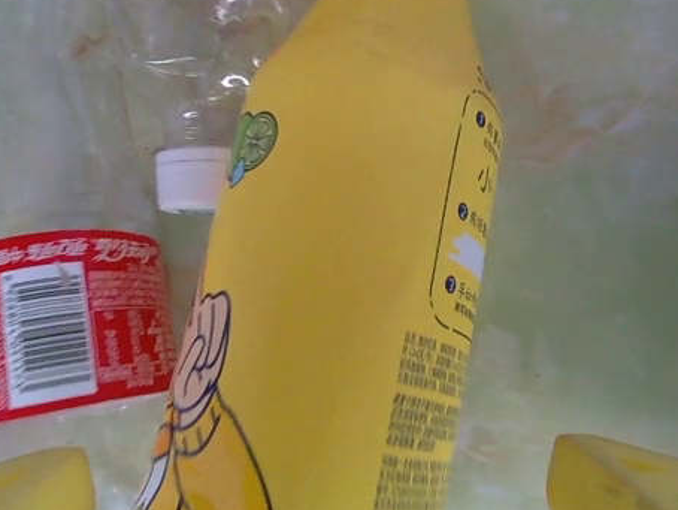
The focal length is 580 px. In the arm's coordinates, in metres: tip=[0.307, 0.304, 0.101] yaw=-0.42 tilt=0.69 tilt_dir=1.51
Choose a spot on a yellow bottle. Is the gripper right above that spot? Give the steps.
Yellow bottle: at (296, 483)
Spot straight below the gripper: (338, 458)
Gap right in the image ≈ -0.008 m
Gap up in the image ≈ -0.005 m
Image right, in the arm's axes = (cos(yaw), sin(yaw)) = (cos(-0.42), sin(-0.42)) = (0.913, -0.408)
Image up, in the arm's axes = (-sin(yaw), cos(yaw)) = (0.408, 0.913)
Move = gap right · image right + gap up · image up = -0.008 · (0.913, -0.408) + (-0.005) · (0.408, 0.913) = (-0.009, -0.001) m
Goal = tip + move = (0.307, 0.304) + (-0.009, -0.001) = (0.298, 0.303) m
Distance to move = √((-0.009)² + (-0.001)²) = 0.009 m
Lined up (within 0.02 m)? 0.009 < 0.02, so yes
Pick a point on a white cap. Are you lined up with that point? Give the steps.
White cap: at (190, 172)
Spot straight below the gripper: (338, 458)
Gap right in the image ≈ -0.053 m
Gap up in the image ≈ 0.073 m
Image right, in the arm's axes = (cos(yaw), sin(yaw)) = (cos(-0.42), sin(-0.42)) = (0.913, -0.408)
Image up, in the arm's axes = (-sin(yaw), cos(yaw)) = (0.408, 0.913)
Move = gap right · image right + gap up · image up = -0.053 · (0.913, -0.408) + 0.073 · (0.408, 0.913) = (-0.019, 0.088) m
Goal = tip + move = (0.307, 0.304) + (-0.019, 0.088) = (0.288, 0.392) m
Distance to move = √((-0.019)² + 0.088²) = 0.090 m
Lined up (within 0.02 m)? 0.090 ≥ 0.02, so no
